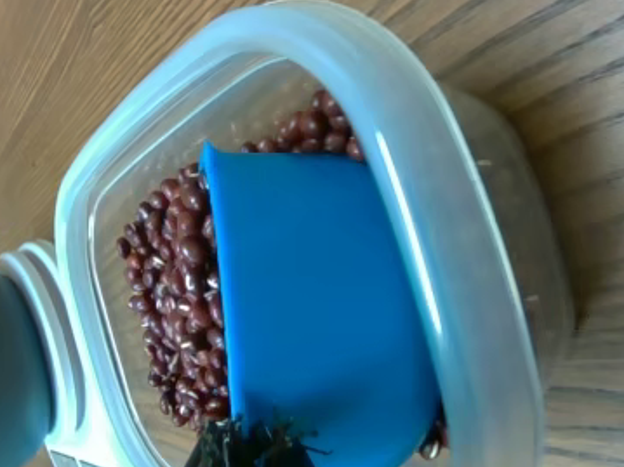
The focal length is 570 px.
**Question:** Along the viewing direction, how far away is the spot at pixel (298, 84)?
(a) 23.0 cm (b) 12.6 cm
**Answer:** b

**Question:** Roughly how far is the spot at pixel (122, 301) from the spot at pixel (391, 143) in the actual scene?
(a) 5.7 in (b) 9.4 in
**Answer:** a

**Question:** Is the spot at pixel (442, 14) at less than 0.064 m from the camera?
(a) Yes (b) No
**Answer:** b

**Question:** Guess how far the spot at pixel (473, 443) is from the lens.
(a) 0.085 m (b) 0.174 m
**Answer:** a

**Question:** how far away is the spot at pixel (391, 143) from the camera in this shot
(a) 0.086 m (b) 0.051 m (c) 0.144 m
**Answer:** a

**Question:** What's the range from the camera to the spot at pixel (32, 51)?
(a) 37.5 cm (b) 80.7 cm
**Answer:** a

